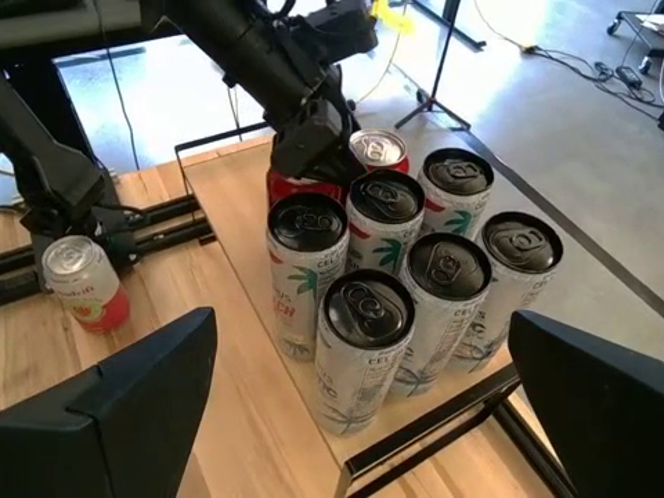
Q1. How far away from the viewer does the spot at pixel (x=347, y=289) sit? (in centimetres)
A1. 26.7 centimetres

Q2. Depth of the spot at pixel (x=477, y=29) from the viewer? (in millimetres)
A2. 3110 millimetres

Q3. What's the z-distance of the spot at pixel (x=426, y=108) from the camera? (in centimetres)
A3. 243.5 centimetres

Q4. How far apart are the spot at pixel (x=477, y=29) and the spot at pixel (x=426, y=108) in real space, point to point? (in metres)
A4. 1.140 metres

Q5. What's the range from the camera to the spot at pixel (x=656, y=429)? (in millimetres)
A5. 66 millimetres

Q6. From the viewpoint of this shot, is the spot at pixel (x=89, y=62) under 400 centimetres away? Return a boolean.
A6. true

